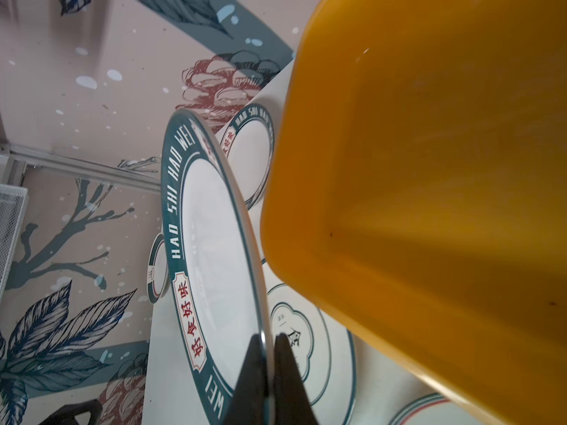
Which sits further from the lens, the spot at pixel [4, 102] or the spot at pixel [198, 197]? -> The spot at pixel [4, 102].
Work out whether the spot at pixel [215, 209] or the spot at pixel [299, 401] is the more distant one. -> The spot at pixel [215, 209].
i need the depth for the spot at pixel [507, 112] -> 6.4 inches.
How far from the camera would you say the spot at pixel [509, 58] is? -> 6.5 inches.
From this vantage point, how far off is the spot at pixel [195, 214]? -> 6.7 inches.
